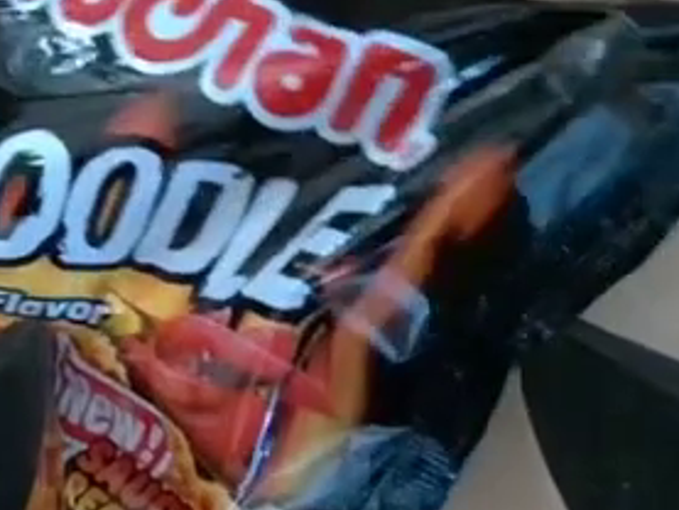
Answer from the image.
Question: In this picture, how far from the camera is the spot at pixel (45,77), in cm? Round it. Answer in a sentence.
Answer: The camera is separated from the spot at pixel (45,77) by 10 cm.

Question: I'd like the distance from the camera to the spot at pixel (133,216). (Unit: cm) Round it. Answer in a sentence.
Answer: The distance between the lens and the spot at pixel (133,216) is 9 cm.

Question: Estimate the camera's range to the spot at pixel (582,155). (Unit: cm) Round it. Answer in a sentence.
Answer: From where the picture was taken, the spot at pixel (582,155) is about 9 cm away.

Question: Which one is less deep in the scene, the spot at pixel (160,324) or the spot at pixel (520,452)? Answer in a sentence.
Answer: Looking at the spot at pixel (160,324) and the spot at pixel (520,452), the camera sits closer to the spot at pixel (160,324).

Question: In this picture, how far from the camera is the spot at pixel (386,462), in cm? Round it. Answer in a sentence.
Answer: The spot at pixel (386,462) appears at a camera distance of 9 cm.

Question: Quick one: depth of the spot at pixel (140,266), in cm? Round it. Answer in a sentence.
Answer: The spot at pixel (140,266) appears at a camera distance of 9 cm.

